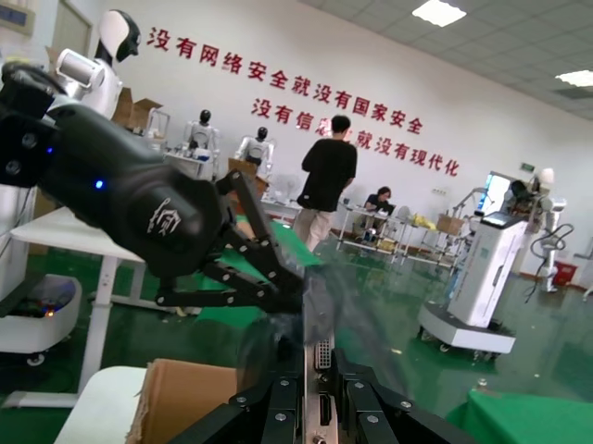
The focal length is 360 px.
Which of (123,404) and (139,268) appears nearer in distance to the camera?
(123,404)

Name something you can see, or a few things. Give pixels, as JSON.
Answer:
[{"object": "card", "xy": [321, 371]}]

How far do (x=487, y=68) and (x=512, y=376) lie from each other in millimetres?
5331

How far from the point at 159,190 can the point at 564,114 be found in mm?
8741

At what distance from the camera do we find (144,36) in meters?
5.769

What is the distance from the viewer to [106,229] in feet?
0.840

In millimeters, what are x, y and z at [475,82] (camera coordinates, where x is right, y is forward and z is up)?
(3255, 6607, 2605)

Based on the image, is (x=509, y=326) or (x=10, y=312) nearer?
(x=10, y=312)

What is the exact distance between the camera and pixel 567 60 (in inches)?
201.32

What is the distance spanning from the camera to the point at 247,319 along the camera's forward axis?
1370mm

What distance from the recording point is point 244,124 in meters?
6.257

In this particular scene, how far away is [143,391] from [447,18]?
595.1cm

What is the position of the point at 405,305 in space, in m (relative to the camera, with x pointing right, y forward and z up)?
(1.165, 3.950, -0.887)

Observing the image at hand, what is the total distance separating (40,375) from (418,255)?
231.31 inches

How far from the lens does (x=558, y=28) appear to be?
4.464 metres

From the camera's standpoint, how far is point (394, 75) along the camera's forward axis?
21.069 feet

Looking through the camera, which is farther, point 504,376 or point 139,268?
point 504,376

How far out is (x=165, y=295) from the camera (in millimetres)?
259
